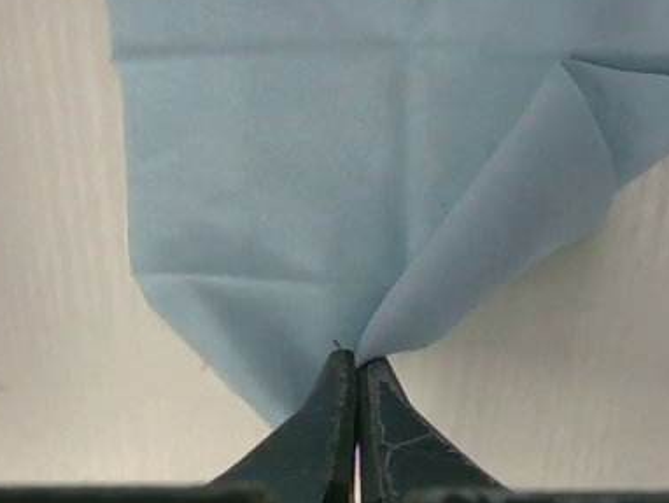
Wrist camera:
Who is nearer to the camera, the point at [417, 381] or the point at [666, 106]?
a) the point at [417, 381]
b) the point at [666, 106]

b)

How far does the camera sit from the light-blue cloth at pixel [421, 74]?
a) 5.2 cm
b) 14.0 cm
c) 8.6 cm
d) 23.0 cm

b)

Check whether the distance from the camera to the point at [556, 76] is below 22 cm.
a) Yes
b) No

a)

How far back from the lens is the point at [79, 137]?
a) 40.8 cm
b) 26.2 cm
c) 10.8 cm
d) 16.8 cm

d)

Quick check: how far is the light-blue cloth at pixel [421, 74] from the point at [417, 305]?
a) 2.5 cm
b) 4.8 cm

b)

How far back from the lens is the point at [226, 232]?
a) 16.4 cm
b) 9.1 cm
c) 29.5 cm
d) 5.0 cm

a)

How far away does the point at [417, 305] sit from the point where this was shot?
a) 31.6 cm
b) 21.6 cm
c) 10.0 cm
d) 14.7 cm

d)

